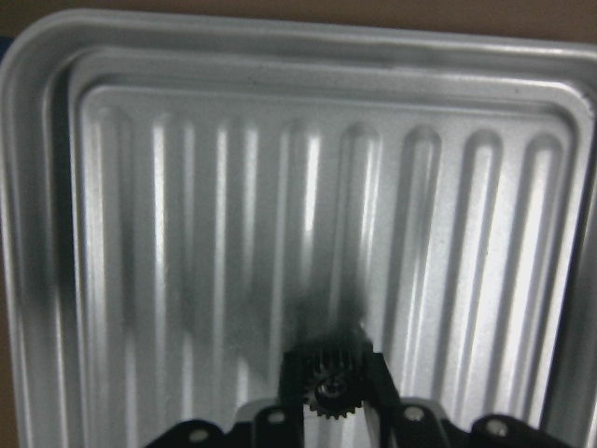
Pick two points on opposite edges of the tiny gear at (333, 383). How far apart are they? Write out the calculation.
Real size ≈ 2.2 cm
Edge pixels: (333, 349), (333, 416)
Size in the image = 416 − 349 = 67 px
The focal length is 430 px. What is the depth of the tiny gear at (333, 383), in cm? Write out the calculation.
Distance = focal length × real size / size in the image = 430 × 2.2 / 67 = 14.1 cm
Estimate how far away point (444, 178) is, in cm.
14.7
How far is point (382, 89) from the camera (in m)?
0.141
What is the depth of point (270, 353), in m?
0.158
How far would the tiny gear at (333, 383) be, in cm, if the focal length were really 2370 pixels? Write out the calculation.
Distance = focal length × real size / size in the image = 2370 × 2.2 / 67 = 77.8 cm
